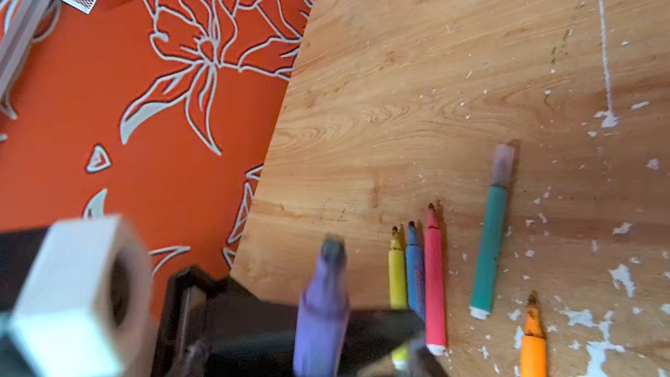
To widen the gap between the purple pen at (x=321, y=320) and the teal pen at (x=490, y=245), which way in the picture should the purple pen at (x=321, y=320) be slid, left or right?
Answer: left
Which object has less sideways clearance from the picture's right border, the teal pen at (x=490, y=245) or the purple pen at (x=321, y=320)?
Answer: the teal pen
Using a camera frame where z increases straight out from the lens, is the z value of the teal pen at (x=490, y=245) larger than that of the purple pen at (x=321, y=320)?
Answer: yes
